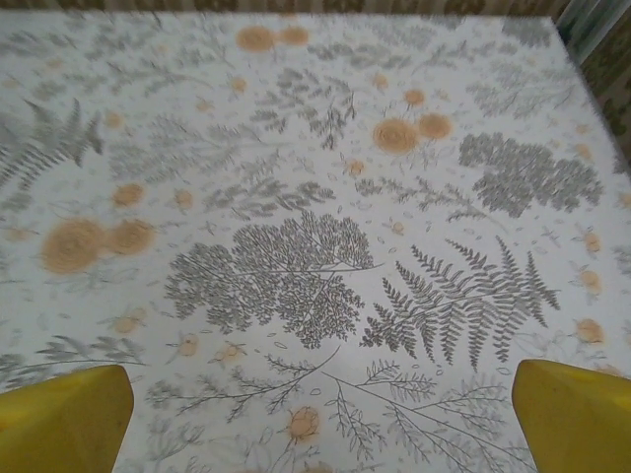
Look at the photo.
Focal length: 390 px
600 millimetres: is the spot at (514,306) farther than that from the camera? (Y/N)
N.
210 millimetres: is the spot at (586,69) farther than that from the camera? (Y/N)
Y.
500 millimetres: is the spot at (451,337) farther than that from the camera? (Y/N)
N.
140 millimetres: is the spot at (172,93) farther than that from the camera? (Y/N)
Y.
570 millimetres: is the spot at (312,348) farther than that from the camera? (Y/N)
N.
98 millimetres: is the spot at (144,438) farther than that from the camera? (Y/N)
Y.
